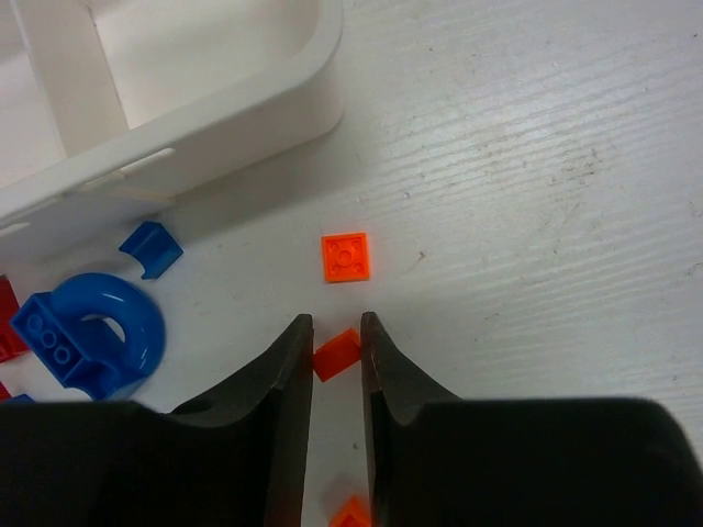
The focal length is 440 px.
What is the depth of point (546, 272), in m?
0.145
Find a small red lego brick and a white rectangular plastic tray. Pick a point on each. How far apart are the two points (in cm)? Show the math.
Small red lego brick: pixel (345, 251), depth ≈ 15.4 cm
White rectangular plastic tray: pixel (115, 125), depth ≈ 15.6 cm
Offset in the image plane ≈ 9.5 cm
Depth offset = 15.6 - 15.4 = 0.2 cm
Distance = √(offset in the image plane² + depth offset²) = √(9.5² + 0.2²) = 9.5 cm
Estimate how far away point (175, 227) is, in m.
0.167
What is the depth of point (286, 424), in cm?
7.4
